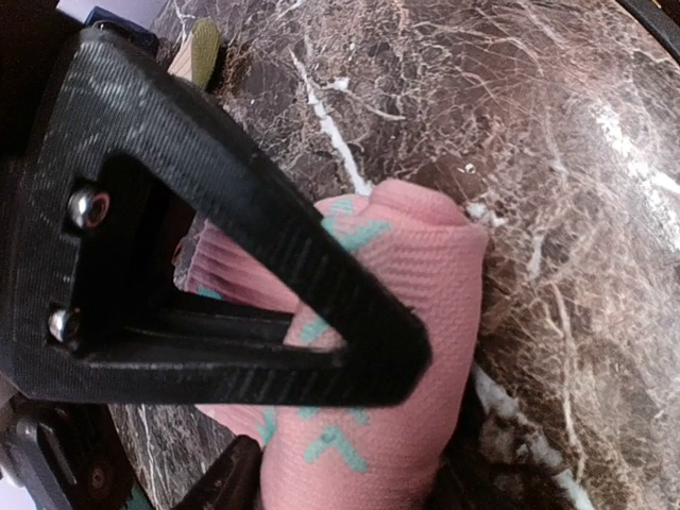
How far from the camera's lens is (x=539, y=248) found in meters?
0.09

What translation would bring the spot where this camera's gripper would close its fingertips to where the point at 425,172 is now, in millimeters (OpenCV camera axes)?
(27, -80, 18)

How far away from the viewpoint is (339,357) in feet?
0.21

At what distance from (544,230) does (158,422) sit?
0.24m

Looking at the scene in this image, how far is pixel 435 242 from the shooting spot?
65mm

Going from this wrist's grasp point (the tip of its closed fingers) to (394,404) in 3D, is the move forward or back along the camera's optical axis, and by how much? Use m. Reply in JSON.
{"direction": "back", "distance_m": 0.028}

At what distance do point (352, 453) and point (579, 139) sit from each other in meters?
0.10

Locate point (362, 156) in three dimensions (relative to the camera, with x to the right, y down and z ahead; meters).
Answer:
(0.011, -0.036, 0.127)

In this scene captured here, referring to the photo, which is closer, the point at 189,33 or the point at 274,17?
the point at 274,17

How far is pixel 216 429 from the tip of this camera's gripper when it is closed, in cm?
10.1

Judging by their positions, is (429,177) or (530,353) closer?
(530,353)

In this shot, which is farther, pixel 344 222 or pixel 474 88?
pixel 474 88

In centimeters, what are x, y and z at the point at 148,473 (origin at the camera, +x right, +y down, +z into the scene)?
(-13.9, 16.4, 21.9)

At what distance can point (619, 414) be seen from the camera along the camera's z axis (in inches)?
2.57

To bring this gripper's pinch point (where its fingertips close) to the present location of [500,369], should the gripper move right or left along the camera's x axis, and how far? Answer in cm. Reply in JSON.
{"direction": "right", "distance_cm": 4.4}

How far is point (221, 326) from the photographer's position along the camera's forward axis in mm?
75

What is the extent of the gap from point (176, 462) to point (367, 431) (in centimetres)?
18.9

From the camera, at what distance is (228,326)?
7.5 cm

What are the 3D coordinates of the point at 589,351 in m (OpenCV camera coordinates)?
(0.065, 0.024, 0.074)

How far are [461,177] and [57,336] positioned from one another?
4.21 inches

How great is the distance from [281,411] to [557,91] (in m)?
0.11

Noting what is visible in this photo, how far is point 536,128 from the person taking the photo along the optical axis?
0.290 ft

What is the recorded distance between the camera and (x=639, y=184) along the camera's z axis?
0.07m

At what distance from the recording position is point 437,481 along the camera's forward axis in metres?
0.07

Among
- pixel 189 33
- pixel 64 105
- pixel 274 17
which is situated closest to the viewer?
pixel 64 105

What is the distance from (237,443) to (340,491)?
0.106ft

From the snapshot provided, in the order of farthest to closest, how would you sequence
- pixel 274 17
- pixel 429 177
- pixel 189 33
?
pixel 189 33
pixel 274 17
pixel 429 177
